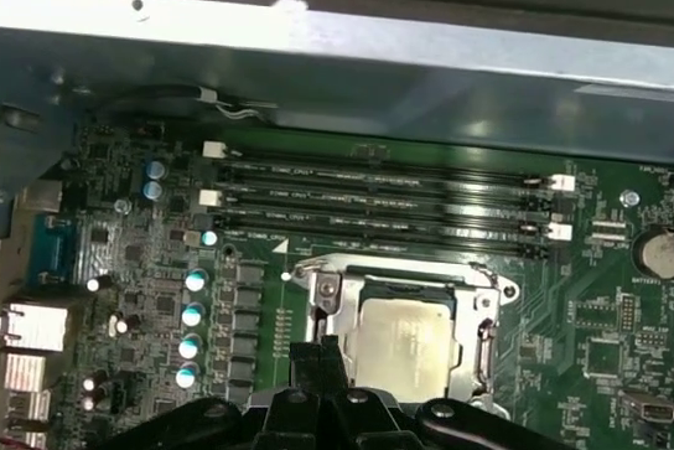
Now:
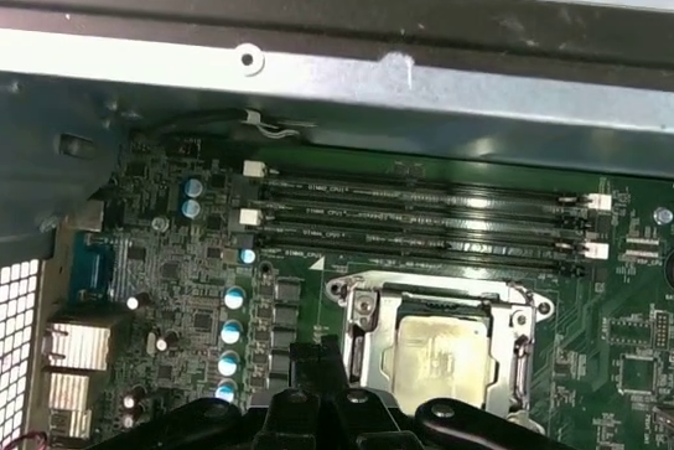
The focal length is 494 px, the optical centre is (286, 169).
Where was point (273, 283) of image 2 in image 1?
[235, 265]
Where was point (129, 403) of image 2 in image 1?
[89, 385]
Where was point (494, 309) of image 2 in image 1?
[459, 292]
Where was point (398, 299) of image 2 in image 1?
[361, 282]
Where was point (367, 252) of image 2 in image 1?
[331, 234]
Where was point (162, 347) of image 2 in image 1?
[123, 329]
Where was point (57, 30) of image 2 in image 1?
out of view
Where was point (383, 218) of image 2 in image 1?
[347, 201]
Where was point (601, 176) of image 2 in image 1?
[566, 158]
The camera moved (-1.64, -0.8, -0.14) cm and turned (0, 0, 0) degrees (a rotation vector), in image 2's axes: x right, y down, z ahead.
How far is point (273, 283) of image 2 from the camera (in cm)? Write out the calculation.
Same point in image 1: (235, 265)
Lens distortion: small
With the camera's turn undone = (235, 265) rotated by (0, 0, 0) degrees = (235, 265)
Disparity in x = 235 - 273 = -38 px
Pixels from centre = 235 - 286 = -51 px
Depth = (focal length * move right - pixels from centre * move ahead) / disparity = (494 * (-1.64) - (-51) * (-0.14)) / (-38) = (-810.16 - 7.14) / (-38) = -817.3 / (-38) = 21.5 cm
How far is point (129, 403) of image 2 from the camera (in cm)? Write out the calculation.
Same point in image 1: (89, 385)
Lens distortion: small
With the camera's turn undone = (89, 385) rotated by (0, 0, 0) degrees = (89, 385)
Disparity in x = 89 - 129 = -40 px
Pixels from centre = 89 - 286 = -197 px
Depth = (focal length * move right - pixels from centre * move ahead) / disparity = (494 * (-1.64) - (-197) * (-0.14)) / (-40) = (-810.16 - 27.58) / (-40) = -837.74 / (-40) = 20.9 cm
